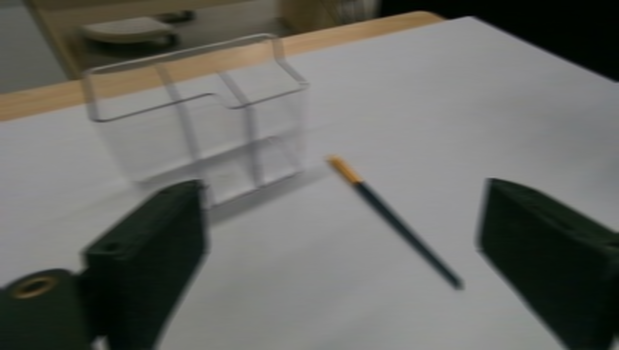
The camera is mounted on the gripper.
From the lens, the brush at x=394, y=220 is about 243 mm away.
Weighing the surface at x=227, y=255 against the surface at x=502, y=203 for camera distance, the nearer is the surface at x=502, y=203.
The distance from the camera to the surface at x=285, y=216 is 248 mm.
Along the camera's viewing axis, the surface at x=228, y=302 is 199 mm out.
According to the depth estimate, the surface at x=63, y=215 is 238 mm from the camera.
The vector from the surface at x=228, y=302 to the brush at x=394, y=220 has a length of 133 mm.
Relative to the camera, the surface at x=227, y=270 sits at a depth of 214 mm.
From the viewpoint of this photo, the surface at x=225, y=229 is 236 mm away.
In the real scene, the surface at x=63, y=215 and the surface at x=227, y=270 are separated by 138 mm, point to point.
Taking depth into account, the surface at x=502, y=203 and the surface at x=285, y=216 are 181 mm apart.
